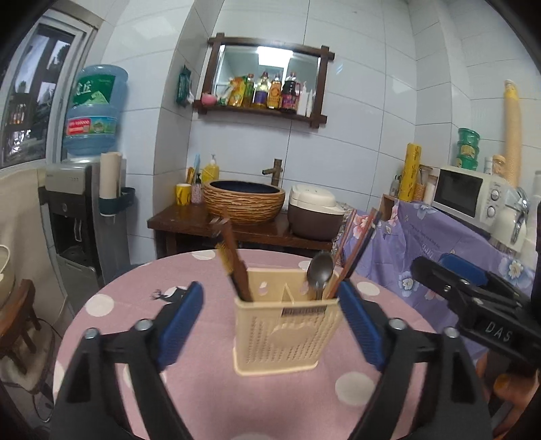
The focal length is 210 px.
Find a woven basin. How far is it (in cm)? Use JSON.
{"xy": [245, 201], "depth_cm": 79.9}
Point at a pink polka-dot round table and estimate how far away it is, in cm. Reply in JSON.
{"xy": [210, 382], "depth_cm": 22.6}
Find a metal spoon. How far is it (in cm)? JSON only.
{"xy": [320, 271], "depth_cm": 25.7}
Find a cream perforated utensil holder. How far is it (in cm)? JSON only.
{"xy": [287, 330], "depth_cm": 22.2}
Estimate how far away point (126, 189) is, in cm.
73.6
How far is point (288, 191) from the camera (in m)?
1.231
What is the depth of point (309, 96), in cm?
100.7
